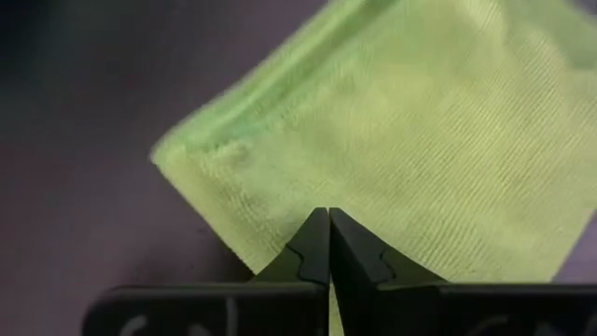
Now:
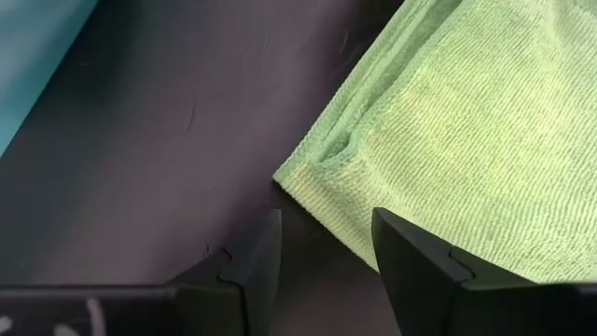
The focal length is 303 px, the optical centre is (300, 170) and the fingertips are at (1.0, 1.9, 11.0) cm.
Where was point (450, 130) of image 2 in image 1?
[372, 137]
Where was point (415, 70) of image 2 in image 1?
[341, 65]
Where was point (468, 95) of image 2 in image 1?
[400, 102]
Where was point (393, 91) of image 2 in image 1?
[311, 87]
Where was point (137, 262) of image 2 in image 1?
out of view
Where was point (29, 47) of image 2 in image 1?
out of view
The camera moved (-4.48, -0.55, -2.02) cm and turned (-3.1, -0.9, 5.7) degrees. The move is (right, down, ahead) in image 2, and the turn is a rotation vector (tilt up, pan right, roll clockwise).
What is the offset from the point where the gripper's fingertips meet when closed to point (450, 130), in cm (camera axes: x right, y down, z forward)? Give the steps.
Match in image 1: (372, 137)
Lens distortion: small
Without the rotation = (372, 137) rotated by (3.1, 0.9, -5.7) degrees = (373, 113)
Shift in x = 373 - 450 = -77 px
Pixels from centre = 373 - 300 = 73 px
Depth = (focal length * move right - pixels from centre * move ahead) / shift = (303 * (-4.48) - 73 * (-2.02)) / (-77) = (-1357.44 - (-147.46)) / (-77) = -1209.98 / (-77) = 15.7 cm
Right of the camera = (x - centre x) * depth / focal length = (450 - 300) * 15.7 / 303 = 7.8 cm
Down from the camera = (y - centre y) * depth / focal length = (130 - 170) * 15.7 / 303 = -2.1 cm
Offset = (right, down, depth) - fingertips = (7.8, -2.1, 15.7) - (1.0, 1.9, 11.0) = (6.8, -4.0, 4.7) cm
Would the fingertips close on that exact spot? no
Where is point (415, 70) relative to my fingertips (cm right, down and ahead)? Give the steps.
Match in image 1: (341, 65)
Lens distortion: small
Without the rotation = (341, 65) rotated by (3.1, 0.9, -5.7) degrees = (335, 42)
Shift in x = 335 - 415 = -80 px
Pixels from centre = 335 - 300 = 35 px
Depth = (focal length * move right - pixels from centre * move ahead) / shift = (303 * (-4.48) - 35 * (-2.02)) / (-80) = (-1357.44 - (-70.7)) / (-80) = -1286.74 / (-80) = 16.1 cm
Right of the camera = (x - centre x) * depth / focal length = (415 - 300) * 16.1 / 303 = 6.1 cm
Down from the camera = (y - centre y) * depth / focal length = (70 - 170) * 16.1 / 303 = -5.3 cm
Offset = (right, down, depth) - fingertips = (6.1, -5.3, 16.1) - (1.0, 1.9, 11.0) = (5.1, -7.2, 5.1) cm
Would the fingertips close on that exact spot? no
